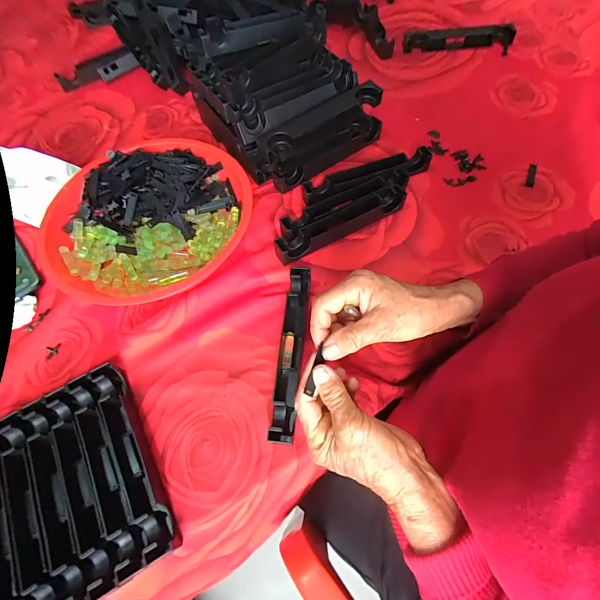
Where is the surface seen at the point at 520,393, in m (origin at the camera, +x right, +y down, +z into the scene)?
(0.142, 0.060, 0.221)

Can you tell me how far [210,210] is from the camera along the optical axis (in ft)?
1.487

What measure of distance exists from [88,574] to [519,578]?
33.5cm

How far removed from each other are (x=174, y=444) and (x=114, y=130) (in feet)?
1.804

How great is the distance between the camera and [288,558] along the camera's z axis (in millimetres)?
346

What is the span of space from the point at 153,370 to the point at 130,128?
0.455 metres

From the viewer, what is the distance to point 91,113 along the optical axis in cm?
64.8

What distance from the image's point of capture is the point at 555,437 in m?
0.182

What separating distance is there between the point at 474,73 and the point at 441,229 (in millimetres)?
373

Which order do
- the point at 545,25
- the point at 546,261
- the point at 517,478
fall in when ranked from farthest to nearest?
1. the point at 545,25
2. the point at 546,261
3. the point at 517,478

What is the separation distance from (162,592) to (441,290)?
1.308ft

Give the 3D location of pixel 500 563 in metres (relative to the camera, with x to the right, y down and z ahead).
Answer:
(0.110, 0.145, 0.190)

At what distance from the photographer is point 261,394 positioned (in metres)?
0.377

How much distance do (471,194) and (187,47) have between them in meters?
0.594

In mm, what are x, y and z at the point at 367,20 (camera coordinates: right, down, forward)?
(132, -546, 673)

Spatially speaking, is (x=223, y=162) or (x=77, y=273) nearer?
(x=77, y=273)

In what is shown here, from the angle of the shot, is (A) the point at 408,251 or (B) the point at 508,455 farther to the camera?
(A) the point at 408,251

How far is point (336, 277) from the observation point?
44.0 cm

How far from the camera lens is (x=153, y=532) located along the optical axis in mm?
310

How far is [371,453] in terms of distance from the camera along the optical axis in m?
0.249

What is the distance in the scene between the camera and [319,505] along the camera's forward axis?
0.442 meters

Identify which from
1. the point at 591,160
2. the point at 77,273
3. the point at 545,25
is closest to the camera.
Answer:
the point at 77,273
